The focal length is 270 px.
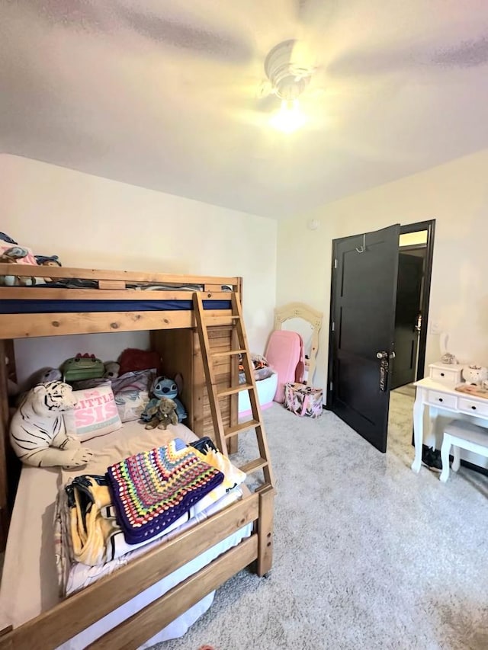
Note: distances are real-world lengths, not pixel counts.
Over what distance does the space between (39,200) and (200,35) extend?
1999 mm

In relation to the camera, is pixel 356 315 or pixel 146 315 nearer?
pixel 146 315

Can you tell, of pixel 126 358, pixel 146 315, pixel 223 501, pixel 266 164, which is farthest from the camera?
pixel 126 358

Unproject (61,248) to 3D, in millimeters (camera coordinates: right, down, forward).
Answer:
(-1682, -709, 2514)

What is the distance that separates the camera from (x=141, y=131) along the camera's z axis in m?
1.90

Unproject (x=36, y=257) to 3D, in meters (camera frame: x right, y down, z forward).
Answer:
(-1.52, -0.49, 1.99)

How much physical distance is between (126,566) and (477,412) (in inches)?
90.3

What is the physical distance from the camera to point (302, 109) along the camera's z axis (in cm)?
165

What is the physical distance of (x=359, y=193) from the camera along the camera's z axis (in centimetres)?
302

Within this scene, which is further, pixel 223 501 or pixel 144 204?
pixel 144 204

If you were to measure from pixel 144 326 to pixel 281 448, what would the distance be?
174 centimetres

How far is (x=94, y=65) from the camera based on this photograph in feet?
4.44

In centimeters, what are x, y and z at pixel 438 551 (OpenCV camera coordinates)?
(113, 132, 159)

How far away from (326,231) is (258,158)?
1.49 meters

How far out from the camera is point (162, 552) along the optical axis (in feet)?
3.39

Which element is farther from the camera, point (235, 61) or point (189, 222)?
point (189, 222)

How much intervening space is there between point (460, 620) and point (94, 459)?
2.07 meters

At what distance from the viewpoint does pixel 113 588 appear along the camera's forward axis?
94 cm

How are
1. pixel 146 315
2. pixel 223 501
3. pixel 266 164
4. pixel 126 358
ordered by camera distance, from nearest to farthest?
pixel 223 501 < pixel 146 315 < pixel 266 164 < pixel 126 358

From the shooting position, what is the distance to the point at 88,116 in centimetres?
174

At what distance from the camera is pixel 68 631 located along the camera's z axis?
2.83 ft

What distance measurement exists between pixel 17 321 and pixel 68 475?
37.3 inches

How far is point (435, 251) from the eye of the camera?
8.08 feet
